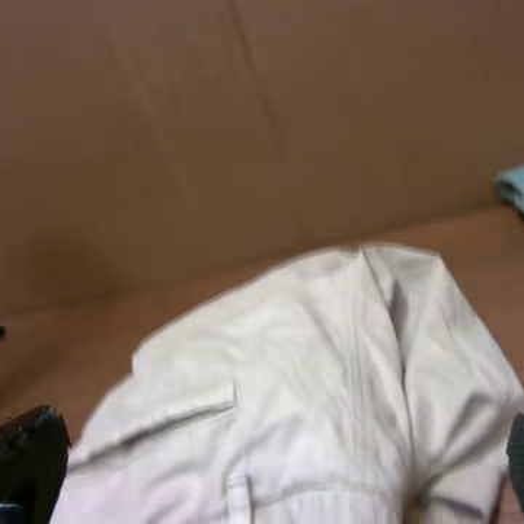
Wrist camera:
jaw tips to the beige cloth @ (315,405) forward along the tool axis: 12.2 cm
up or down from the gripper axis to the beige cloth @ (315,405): down
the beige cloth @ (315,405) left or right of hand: right
